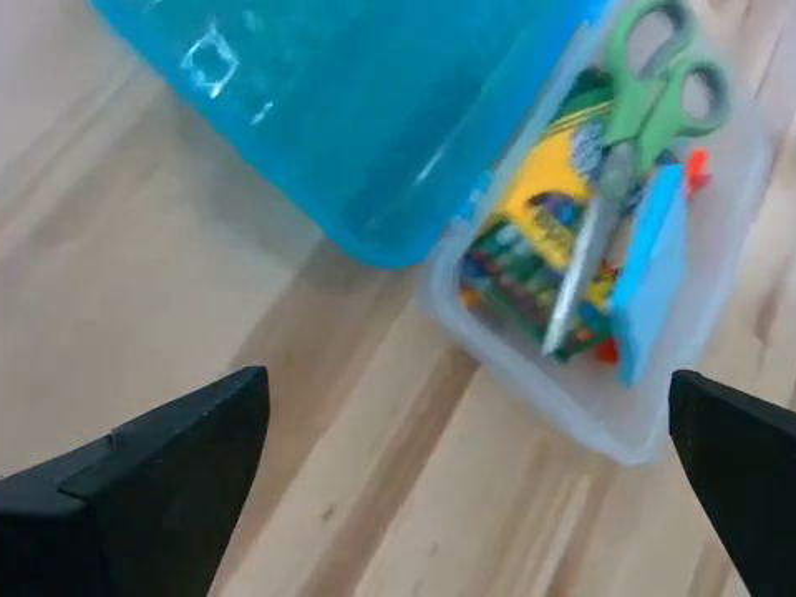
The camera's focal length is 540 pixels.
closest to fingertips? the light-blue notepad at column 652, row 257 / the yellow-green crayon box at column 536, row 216 The yellow-green crayon box sits closer.
